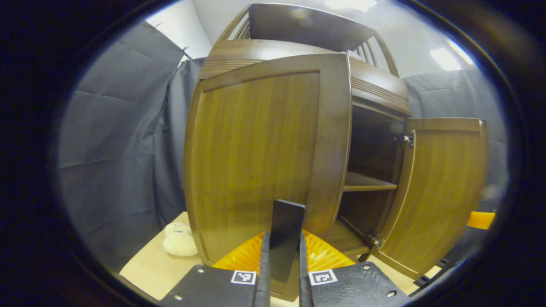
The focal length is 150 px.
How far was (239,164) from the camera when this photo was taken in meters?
0.211

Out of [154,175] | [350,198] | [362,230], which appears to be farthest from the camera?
[154,175]

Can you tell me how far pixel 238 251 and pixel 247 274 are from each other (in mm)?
36

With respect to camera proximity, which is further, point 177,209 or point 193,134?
point 177,209

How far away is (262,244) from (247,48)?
16.41 inches

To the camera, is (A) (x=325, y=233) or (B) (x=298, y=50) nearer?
(A) (x=325, y=233)

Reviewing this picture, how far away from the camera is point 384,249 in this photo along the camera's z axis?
0.972ft

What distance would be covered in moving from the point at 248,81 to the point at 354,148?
58.7 centimetres

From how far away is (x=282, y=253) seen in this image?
0.369 ft

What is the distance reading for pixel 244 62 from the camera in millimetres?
277

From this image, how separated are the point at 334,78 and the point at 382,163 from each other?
0.439 m

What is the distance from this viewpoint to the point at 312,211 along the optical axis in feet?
0.520

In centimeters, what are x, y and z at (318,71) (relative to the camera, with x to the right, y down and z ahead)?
(5.3, -11.3, 15.0)

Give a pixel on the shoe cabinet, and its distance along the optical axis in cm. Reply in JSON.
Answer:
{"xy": [378, 91], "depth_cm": 29.9}

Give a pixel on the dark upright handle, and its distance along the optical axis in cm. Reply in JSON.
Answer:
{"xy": [285, 234], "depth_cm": 11.5}

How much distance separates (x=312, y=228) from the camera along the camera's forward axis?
157mm

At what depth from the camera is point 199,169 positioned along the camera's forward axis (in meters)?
0.258

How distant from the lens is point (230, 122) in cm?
22.0

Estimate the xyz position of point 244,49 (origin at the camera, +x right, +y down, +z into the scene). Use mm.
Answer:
(-70, -286, 277)
